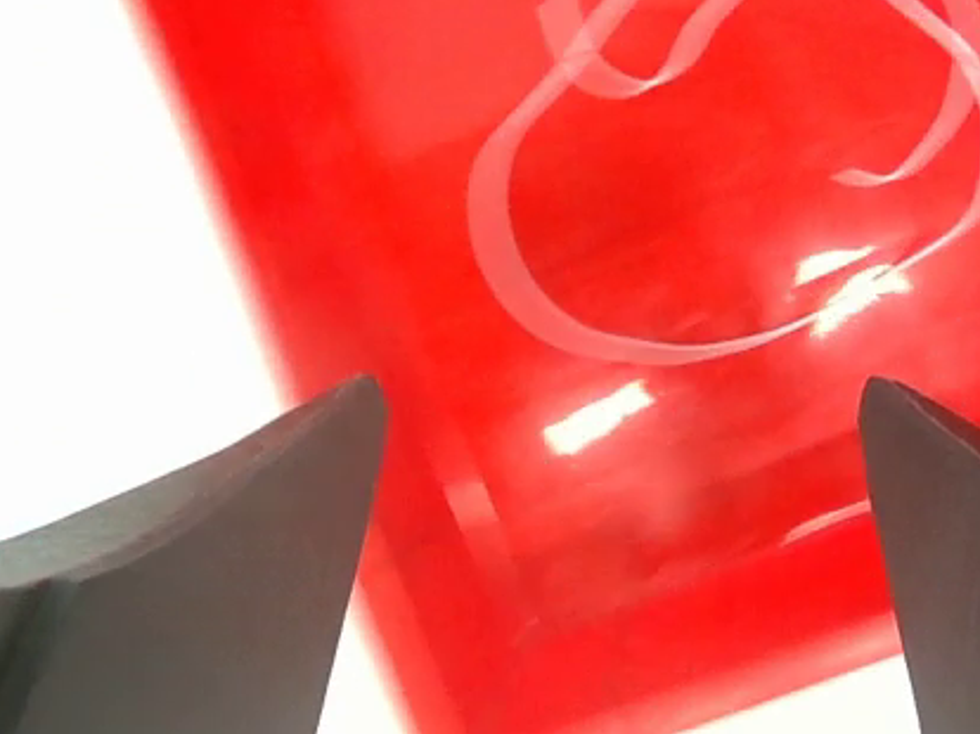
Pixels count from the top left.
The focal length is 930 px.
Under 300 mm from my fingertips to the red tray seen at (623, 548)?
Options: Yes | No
Yes

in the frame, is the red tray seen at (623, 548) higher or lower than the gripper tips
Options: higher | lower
lower

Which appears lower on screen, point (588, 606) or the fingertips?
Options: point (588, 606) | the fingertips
point (588, 606)

